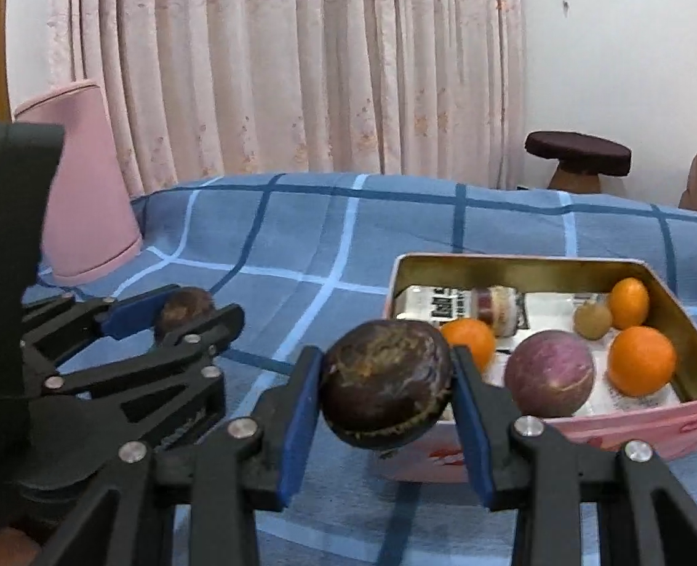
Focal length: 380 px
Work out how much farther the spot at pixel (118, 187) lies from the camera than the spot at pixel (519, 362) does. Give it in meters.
Depth difference is 0.217 meters.
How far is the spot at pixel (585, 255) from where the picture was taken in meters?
Somewhere near 0.283 meters.
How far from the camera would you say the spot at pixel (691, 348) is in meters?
0.156 meters, roughly.
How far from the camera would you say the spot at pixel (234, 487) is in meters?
Around 0.061 meters.
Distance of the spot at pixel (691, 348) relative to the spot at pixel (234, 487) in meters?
They're about 0.249 meters apart.
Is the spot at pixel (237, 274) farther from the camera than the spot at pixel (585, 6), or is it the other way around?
The spot at pixel (585, 6) lies farther out.
